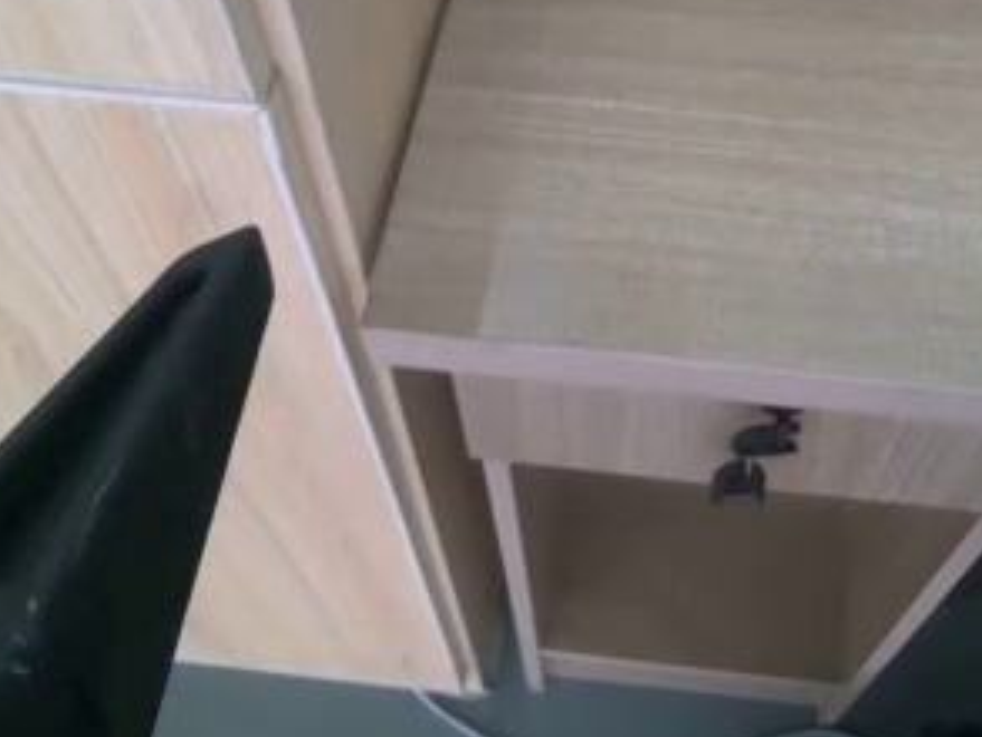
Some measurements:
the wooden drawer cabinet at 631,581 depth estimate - 947 mm
